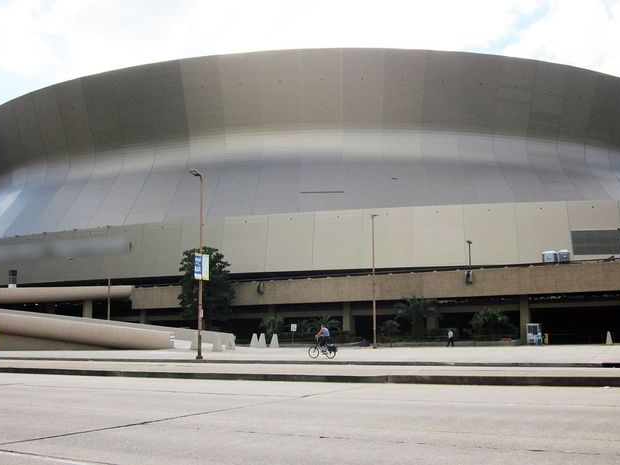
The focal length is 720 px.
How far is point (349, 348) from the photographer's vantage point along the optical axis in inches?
1986

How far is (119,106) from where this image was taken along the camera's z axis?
7594 cm

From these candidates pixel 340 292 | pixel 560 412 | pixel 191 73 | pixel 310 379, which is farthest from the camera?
pixel 191 73

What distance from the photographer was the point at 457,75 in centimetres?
7000

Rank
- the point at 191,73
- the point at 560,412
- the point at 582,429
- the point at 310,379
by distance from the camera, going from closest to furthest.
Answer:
the point at 582,429 → the point at 560,412 → the point at 310,379 → the point at 191,73

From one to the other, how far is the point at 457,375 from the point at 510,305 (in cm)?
4443

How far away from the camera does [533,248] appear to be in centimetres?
6147

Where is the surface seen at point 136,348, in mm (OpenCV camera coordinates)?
(-10381, 6940, 42938)

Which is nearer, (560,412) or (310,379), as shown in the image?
(560,412)

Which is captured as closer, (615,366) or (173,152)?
(615,366)

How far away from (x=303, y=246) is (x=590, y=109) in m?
33.8

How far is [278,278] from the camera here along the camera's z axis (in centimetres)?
6700

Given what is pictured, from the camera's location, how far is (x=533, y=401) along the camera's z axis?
1192cm

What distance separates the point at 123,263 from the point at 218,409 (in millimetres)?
60170

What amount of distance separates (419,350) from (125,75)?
47702mm

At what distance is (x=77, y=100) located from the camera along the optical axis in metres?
77.3

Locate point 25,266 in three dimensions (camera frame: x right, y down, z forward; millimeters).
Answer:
(-29361, 3509, 74062)

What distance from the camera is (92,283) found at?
72875 mm

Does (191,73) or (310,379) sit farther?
(191,73)

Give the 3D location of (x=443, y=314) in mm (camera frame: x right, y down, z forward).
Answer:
(11940, 7334, 64188)

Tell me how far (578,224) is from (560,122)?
16093 mm

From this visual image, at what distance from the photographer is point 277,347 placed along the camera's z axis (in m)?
49.7

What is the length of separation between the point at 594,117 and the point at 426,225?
999 inches
